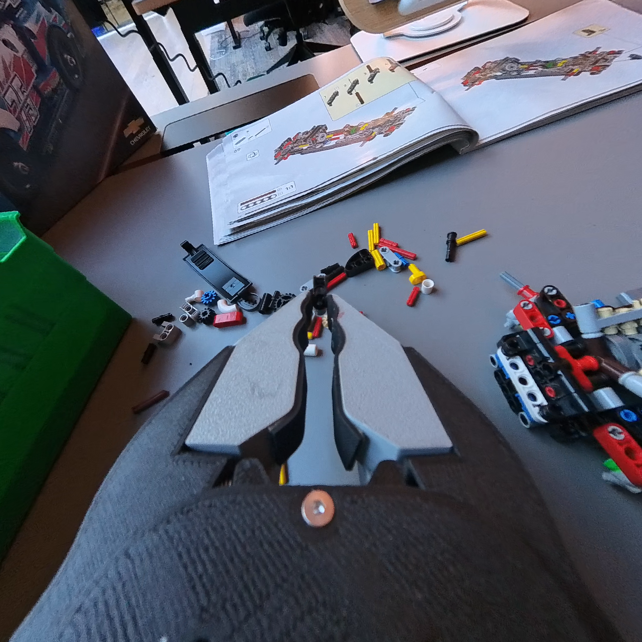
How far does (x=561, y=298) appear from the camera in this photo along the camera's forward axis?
144 millimetres

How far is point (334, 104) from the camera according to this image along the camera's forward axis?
1.073 feet

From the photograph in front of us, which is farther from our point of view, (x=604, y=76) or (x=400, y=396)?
(x=604, y=76)

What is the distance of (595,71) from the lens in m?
0.27

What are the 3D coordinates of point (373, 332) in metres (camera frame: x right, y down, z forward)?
(0.020, 0.004, 0.102)

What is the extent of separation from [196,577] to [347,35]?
3293 mm

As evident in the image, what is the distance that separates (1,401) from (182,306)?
11.3 cm

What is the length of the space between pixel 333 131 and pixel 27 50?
357 mm

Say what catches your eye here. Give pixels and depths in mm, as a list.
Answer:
- flat black panel [215,271]: 246 mm
- grey table [521,194]: 219 mm
- green bin [41,347]: 172 mm
- open instruction booklet [347,139]: 290 mm
- dark printed box [52,104]: 331 mm
- small black pin [319,285]: 149 mm

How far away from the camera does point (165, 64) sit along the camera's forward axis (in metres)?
1.39

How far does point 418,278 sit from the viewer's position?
19.2cm

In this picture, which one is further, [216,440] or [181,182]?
[181,182]

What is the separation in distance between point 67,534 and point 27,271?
0.523ft

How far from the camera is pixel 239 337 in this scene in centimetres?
20.7

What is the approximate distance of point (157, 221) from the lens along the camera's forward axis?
0.31 meters

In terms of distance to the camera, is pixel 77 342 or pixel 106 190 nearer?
pixel 77 342

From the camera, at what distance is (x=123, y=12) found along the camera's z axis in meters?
3.29

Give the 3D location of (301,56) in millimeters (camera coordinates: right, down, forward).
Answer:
(-146, -1939, 1974)
